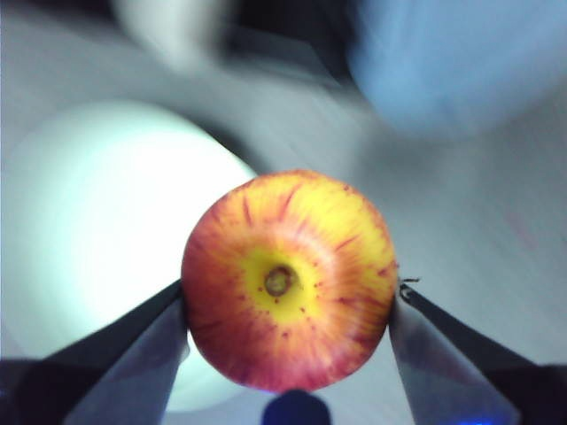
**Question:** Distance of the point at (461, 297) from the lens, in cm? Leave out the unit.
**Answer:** 28.6

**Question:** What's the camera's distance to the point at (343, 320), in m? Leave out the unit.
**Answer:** 0.113

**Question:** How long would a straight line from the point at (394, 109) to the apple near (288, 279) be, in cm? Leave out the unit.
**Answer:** 15.8

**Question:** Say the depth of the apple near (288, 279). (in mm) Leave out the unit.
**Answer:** 115

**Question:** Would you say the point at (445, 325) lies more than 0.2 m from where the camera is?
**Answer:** No

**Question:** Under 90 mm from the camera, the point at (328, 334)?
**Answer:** No

